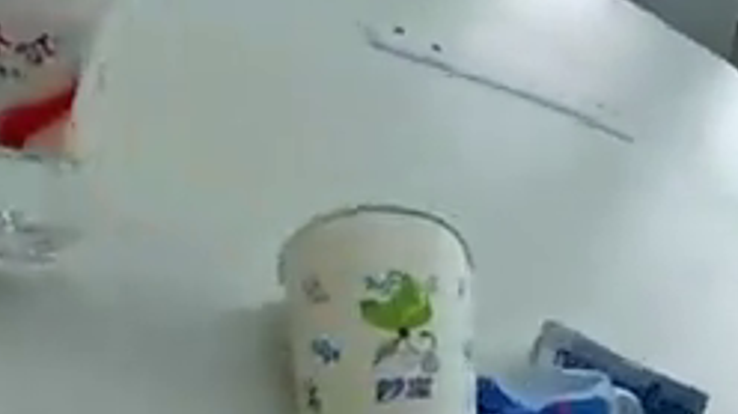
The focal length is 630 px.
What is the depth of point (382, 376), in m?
0.17
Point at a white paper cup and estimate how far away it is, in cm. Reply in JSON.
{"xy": [376, 278], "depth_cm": 19.3}
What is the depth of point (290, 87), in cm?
36.4
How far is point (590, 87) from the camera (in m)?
0.57
